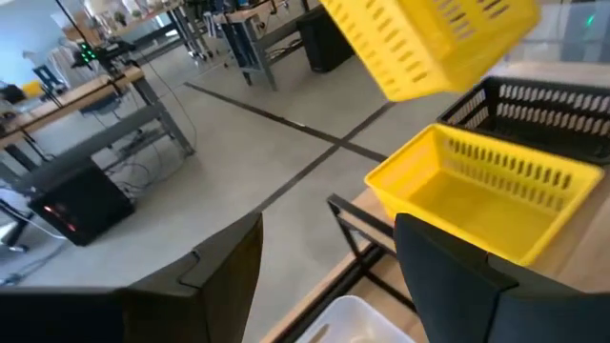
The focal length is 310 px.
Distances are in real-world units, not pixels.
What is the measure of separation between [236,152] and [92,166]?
3.500 ft

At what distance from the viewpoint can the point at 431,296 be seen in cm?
8.3

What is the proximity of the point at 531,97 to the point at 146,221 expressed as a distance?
8.129ft

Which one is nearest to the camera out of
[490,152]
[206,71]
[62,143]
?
[490,152]

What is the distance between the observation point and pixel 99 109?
292.6 cm

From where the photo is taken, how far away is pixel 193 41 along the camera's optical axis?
4.45 metres

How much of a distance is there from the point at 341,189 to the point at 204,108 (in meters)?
2.53

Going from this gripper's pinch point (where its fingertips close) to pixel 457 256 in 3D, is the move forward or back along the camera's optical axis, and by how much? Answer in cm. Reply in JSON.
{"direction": "back", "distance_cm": 3.7}

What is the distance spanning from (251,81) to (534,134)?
3.89 metres

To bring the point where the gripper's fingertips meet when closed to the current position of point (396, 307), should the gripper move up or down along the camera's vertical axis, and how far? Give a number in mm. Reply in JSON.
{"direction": "down", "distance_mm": 159}

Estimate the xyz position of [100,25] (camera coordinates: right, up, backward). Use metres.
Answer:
(-2.366, 1.710, -3.493)

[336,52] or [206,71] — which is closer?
[336,52]

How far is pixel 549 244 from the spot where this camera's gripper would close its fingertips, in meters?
0.26

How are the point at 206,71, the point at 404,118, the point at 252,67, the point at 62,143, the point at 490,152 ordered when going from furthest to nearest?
the point at 206,71 > the point at 252,67 > the point at 62,143 > the point at 404,118 > the point at 490,152

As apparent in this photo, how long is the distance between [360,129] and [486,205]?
2.04 meters

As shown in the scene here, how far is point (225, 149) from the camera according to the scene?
2811 mm

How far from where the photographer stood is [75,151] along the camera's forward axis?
2370 millimetres

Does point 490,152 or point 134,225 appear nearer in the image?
point 490,152

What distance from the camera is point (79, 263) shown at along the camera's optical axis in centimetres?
217.9

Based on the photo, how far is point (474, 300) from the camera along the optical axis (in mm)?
66

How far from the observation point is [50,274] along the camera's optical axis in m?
2.19

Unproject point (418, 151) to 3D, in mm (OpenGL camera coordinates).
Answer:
(160, 32, -441)

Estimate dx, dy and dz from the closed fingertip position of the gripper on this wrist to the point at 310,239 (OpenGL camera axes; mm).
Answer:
(7, -343, -1610)

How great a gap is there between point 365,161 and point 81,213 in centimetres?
210.1

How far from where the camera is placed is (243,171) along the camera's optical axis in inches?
96.47

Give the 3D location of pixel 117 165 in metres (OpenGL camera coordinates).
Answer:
(-1.828, 0.089, -2.955)

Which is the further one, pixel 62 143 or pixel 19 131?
pixel 62 143
